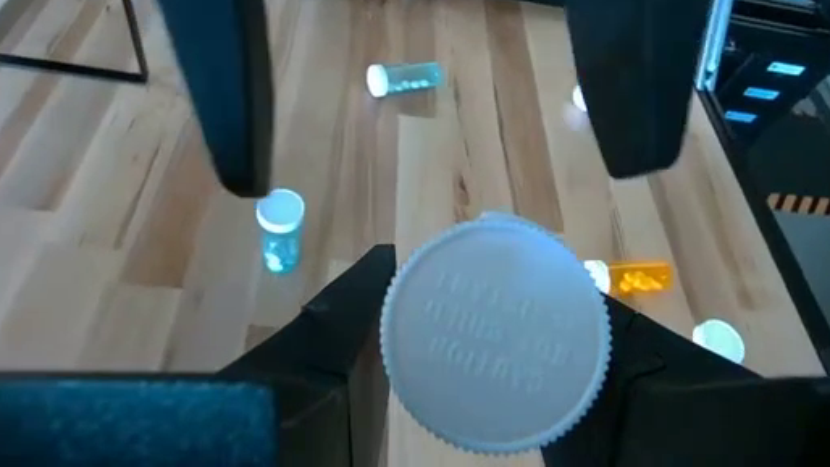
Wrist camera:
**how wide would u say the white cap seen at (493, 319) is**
Looks like 1in.

